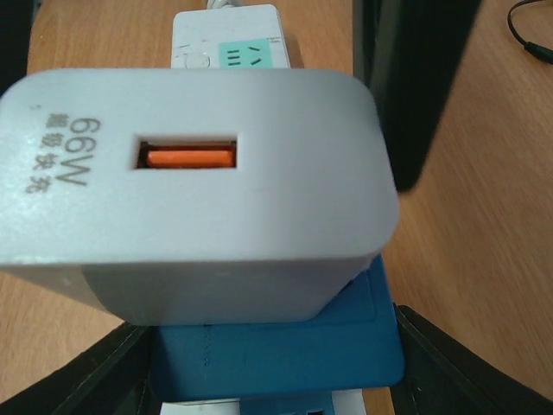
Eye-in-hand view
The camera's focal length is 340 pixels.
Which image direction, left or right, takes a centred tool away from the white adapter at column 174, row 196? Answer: right
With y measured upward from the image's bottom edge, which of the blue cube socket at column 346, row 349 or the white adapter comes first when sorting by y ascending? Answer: the blue cube socket
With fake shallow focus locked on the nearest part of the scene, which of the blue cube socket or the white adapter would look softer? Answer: the blue cube socket
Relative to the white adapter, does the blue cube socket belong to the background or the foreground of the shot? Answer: the background
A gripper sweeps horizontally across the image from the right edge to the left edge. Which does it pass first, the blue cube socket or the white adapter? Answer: the blue cube socket
